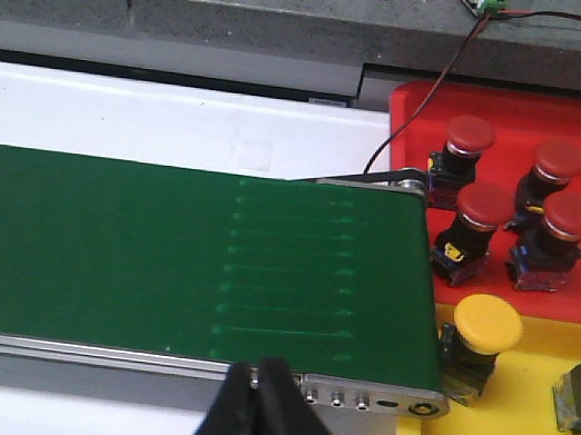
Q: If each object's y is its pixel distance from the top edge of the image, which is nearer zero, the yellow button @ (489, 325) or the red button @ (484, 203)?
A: The red button.
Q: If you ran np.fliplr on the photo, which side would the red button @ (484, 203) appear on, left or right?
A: Left.
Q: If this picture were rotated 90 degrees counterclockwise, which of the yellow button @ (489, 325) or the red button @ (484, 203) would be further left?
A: The red button.
